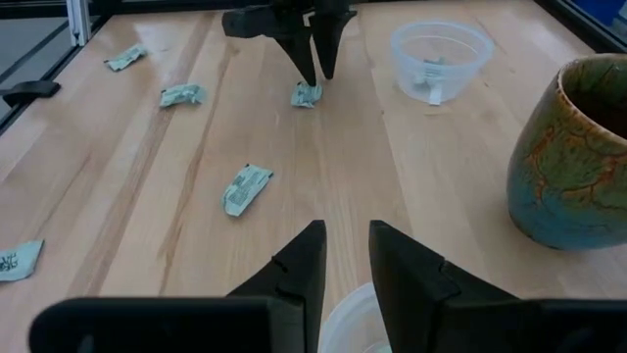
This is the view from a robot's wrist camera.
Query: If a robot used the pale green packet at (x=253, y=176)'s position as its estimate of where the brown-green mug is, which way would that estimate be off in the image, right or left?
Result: left
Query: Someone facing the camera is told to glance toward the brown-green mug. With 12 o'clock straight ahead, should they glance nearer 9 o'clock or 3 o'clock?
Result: 9 o'clock
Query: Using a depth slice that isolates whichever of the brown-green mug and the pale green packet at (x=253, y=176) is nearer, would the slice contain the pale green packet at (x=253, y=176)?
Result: no
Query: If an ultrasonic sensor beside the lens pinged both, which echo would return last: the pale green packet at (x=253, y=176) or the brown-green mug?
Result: the pale green packet
